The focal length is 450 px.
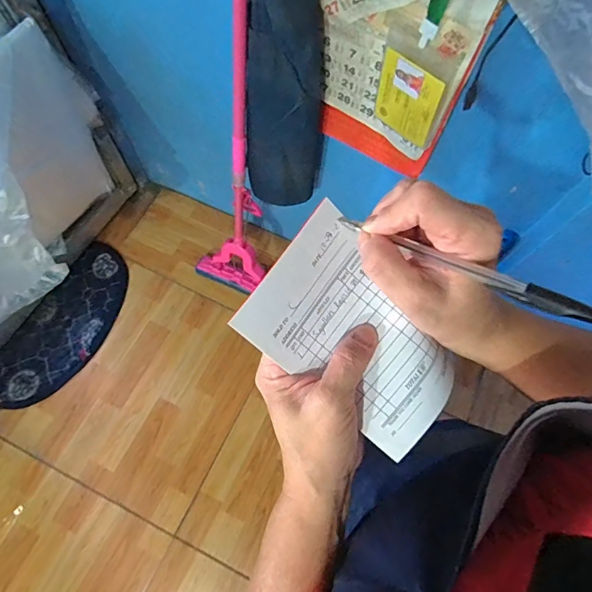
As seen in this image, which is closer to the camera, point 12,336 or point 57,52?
point 57,52

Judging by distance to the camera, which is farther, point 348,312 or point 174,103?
point 174,103

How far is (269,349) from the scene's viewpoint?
0.277 metres

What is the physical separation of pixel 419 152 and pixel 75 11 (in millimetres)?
849

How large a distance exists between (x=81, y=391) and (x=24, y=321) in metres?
0.302

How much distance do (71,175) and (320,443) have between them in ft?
3.892

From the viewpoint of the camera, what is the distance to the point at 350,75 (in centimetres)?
77.0

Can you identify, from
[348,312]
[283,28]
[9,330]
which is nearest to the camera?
[348,312]

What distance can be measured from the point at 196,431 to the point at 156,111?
937 millimetres

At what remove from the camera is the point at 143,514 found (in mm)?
1292

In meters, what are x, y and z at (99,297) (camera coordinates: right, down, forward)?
(-0.650, 0.004, 1.506)

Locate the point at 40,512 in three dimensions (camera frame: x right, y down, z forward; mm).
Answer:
(-715, 607, 1304)

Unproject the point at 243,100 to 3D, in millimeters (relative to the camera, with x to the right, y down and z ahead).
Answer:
(-104, -394, 892)

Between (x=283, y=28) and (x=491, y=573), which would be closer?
(x=491, y=573)

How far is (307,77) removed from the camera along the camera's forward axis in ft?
2.457

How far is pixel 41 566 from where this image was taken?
126.4 centimetres

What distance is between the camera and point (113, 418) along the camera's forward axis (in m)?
1.397

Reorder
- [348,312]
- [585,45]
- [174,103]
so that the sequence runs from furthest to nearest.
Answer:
[174,103] → [585,45] → [348,312]

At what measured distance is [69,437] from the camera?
4.502 ft

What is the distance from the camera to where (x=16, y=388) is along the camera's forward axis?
4.608 feet

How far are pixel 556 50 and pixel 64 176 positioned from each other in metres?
1.139

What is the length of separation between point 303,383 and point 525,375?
0.146 meters

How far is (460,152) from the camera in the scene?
848mm
